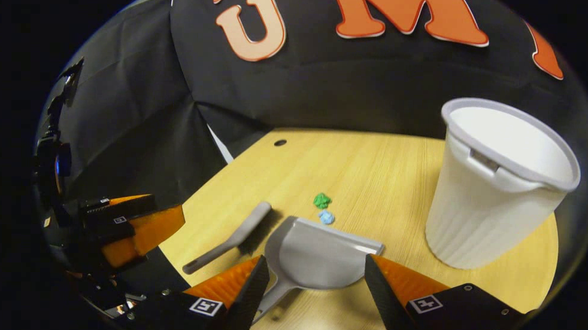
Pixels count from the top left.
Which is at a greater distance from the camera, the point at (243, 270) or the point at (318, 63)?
the point at (318, 63)
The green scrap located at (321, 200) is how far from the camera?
41.8 cm
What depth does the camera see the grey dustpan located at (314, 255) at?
30.1 cm
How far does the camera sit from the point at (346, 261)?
27.4 cm
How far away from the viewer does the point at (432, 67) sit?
27.8 cm
